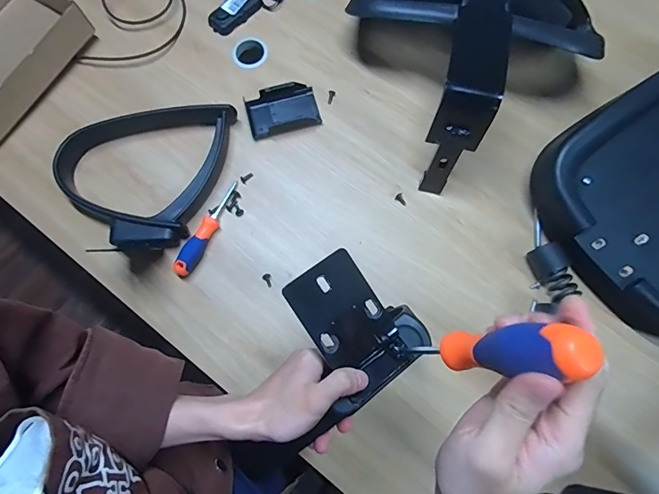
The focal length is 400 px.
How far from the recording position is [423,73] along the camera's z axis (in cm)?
79.0

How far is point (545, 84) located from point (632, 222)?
1.045 ft

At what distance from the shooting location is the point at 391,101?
754 mm

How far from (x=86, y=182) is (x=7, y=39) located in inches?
16.58

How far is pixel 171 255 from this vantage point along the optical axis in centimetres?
67.3

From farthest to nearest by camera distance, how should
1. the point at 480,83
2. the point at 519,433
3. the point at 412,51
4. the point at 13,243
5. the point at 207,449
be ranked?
the point at 13,243 → the point at 412,51 → the point at 480,83 → the point at 207,449 → the point at 519,433

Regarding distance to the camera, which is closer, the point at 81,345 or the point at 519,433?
the point at 519,433

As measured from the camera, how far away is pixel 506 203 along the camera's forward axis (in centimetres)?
71.6

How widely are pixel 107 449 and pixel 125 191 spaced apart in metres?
0.53

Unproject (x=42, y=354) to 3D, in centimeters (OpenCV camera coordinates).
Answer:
(-24.7, 9.3, 32.8)

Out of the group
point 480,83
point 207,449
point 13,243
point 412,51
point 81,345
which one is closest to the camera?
point 81,345

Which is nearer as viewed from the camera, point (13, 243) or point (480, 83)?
point (480, 83)

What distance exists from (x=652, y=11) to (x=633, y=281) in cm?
57.1

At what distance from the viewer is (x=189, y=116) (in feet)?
2.29

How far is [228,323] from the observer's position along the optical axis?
0.64 metres

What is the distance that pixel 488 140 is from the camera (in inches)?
29.76

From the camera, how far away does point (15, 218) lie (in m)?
1.50

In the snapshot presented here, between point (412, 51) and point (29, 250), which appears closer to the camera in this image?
point (412, 51)

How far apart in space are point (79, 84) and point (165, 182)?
276mm

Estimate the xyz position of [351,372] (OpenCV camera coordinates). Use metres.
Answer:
(0.019, 0.108, 0.346)

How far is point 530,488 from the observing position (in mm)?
224

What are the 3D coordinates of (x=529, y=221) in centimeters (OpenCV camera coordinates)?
(33.6, -4.3, 69.8)

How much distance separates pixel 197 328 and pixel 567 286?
587 millimetres
